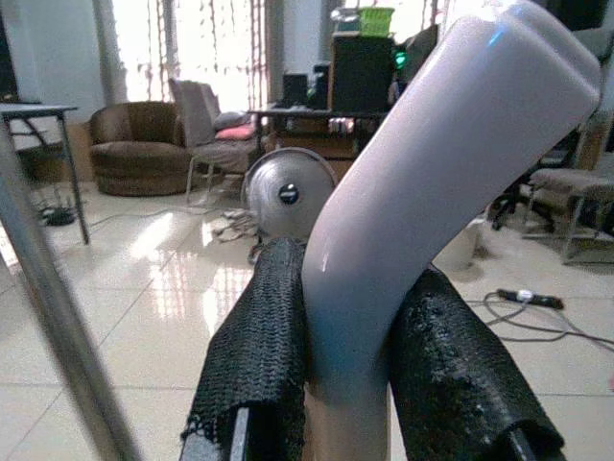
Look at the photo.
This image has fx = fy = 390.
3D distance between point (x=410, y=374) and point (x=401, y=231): 24 millimetres
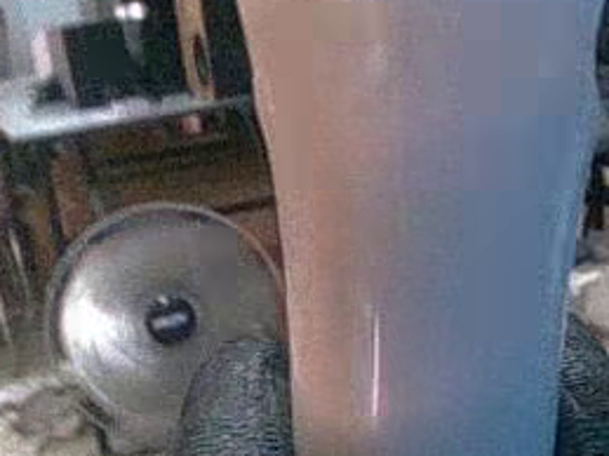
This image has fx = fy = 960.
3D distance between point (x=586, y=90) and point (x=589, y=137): 3 millimetres
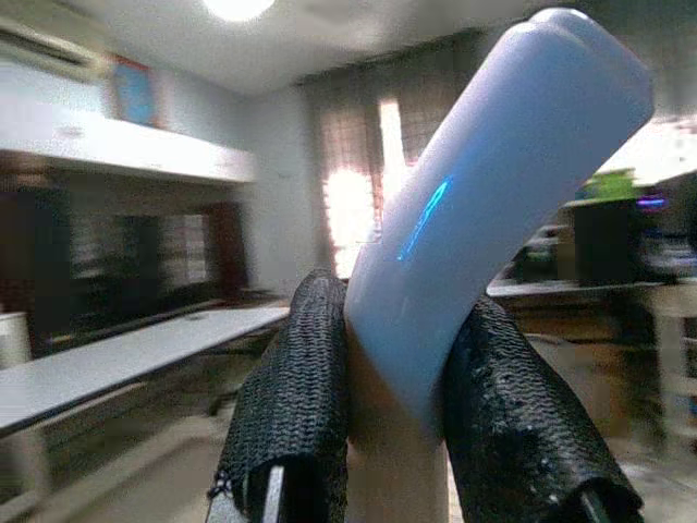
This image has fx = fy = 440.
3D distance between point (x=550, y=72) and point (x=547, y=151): 12 millimetres
